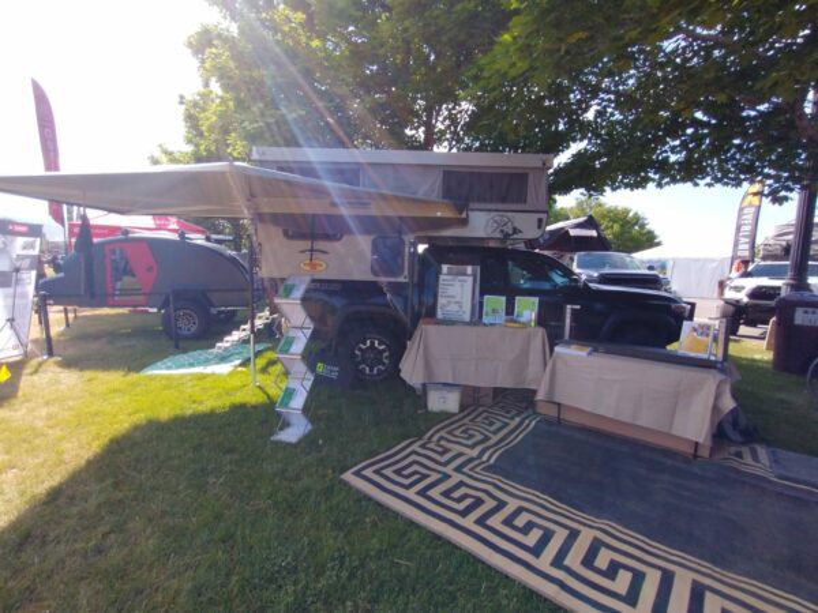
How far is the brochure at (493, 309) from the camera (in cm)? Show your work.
Opposite edges: (493, 295), (493, 324)
Real size: about 33.4 cm
Size in pixels = 324 - 295 = 29 px
Focal length: about 380 px
Distance from the camera = focal length * real size / size in pixels = 380 * 33.4 / 29 = 437.7 cm
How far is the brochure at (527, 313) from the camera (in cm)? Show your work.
Opposite edges: (528, 296), (528, 326)
Real size: about 33.8 cm
Size in pixels = 326 - 296 = 30 px
Distance from the camera = focal length * real size / size in pixels = 380 * 33.8 / 30 = 428.1 cm
